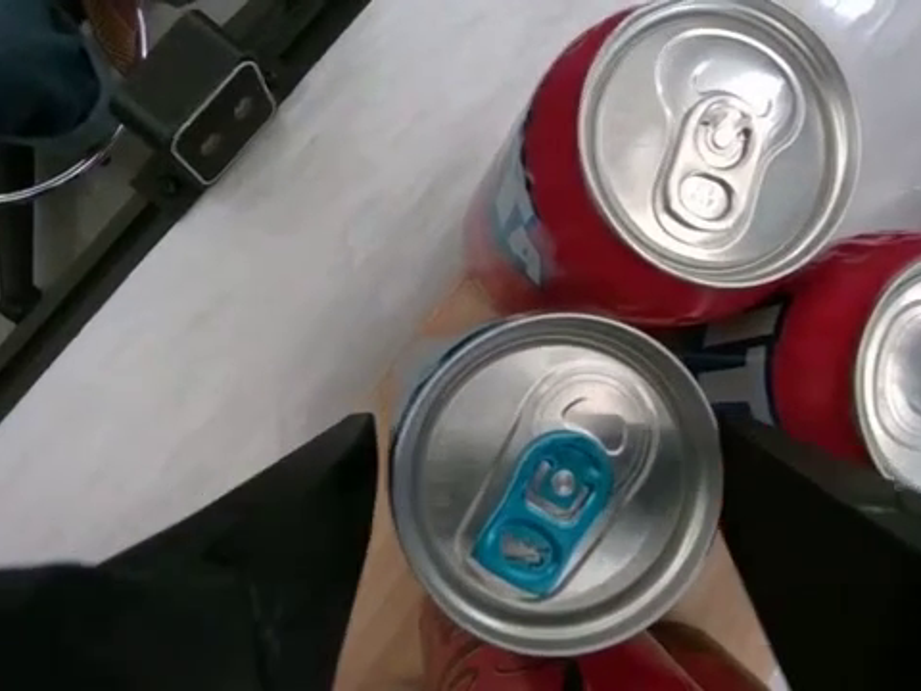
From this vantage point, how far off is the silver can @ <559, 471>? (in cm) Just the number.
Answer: 9.7
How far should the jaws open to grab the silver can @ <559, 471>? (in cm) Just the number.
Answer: 5.2
